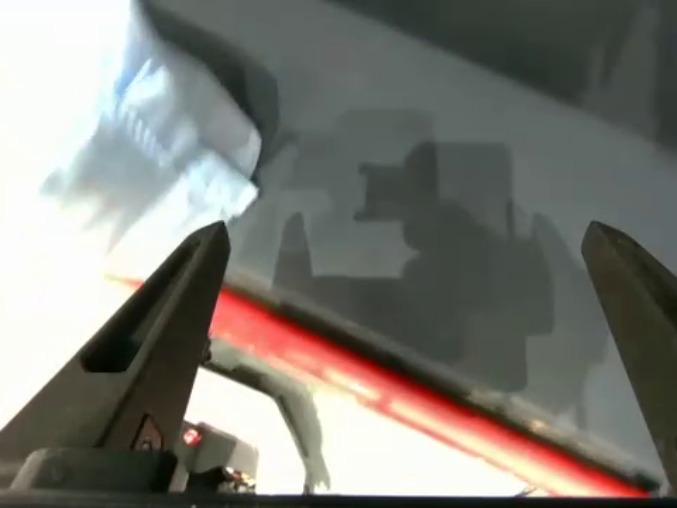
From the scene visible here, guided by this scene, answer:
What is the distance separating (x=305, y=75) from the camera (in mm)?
217

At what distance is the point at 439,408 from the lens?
0.613ft

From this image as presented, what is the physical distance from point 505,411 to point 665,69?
0.176 m

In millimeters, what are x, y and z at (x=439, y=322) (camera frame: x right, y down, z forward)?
(43, 29, 193)

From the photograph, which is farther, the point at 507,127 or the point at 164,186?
the point at 507,127

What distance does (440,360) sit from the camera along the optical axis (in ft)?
0.624

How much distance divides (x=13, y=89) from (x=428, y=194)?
14.8 cm

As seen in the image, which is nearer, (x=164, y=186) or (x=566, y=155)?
(x=164, y=186)

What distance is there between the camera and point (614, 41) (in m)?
0.210

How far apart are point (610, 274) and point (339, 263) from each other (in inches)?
4.48

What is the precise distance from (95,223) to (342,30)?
5.84 inches

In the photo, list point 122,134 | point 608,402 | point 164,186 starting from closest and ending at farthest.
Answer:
point 122,134 → point 164,186 → point 608,402

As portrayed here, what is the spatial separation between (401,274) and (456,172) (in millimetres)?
53

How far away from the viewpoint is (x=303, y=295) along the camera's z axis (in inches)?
7.83

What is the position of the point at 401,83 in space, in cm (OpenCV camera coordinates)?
(3.0, -7.9, 21.3)

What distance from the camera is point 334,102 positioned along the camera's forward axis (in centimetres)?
21.4

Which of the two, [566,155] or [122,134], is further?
[566,155]

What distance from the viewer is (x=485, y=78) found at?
211mm

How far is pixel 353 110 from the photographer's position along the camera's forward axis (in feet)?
0.698

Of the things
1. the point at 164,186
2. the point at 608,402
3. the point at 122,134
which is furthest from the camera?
the point at 608,402

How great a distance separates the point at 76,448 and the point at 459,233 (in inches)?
6.51

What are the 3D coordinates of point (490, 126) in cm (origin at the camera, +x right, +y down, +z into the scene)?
(7.0, -5.9, 20.7)

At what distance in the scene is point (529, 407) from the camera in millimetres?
185
